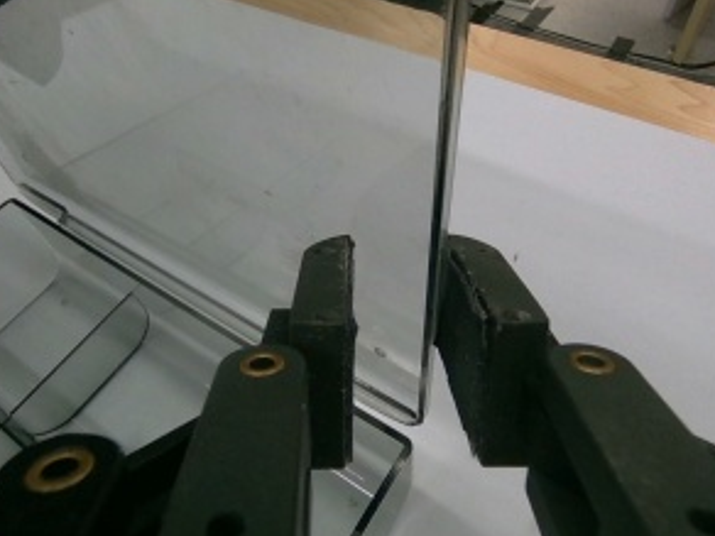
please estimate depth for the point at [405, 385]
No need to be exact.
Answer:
0.12 m
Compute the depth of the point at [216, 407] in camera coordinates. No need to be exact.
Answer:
0.06 m
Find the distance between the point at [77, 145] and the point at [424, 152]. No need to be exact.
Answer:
0.14 m
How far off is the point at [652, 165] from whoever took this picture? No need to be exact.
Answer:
0.24 m
